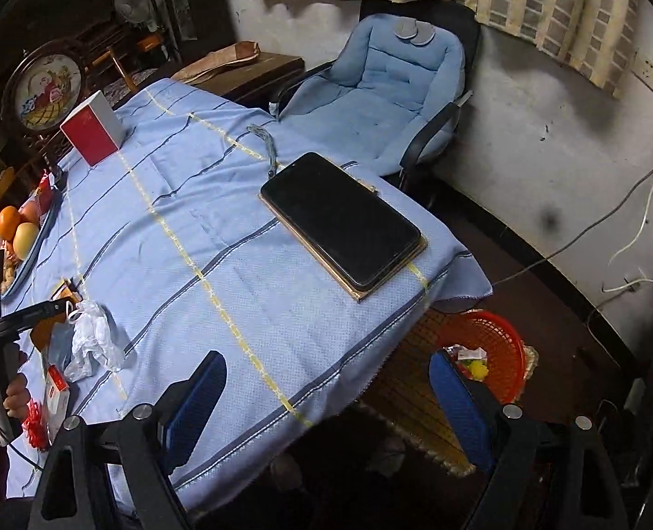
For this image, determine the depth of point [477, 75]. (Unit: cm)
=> ~66.7 cm
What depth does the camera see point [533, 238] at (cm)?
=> ~94.0 cm
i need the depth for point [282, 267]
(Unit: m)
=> ~0.270 m
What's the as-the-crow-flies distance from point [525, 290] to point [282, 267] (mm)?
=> ~1174 mm
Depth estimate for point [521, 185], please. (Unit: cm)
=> ~84.1 cm
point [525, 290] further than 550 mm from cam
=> Yep
